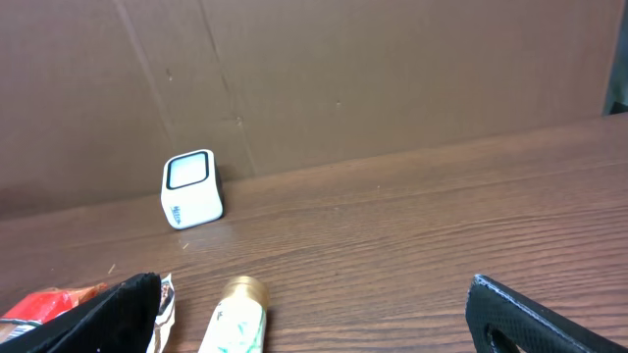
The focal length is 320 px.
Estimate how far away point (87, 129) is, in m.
0.65
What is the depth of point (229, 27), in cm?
55.2
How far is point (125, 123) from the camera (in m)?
0.64
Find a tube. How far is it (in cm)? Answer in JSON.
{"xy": [234, 333], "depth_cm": 26.2}
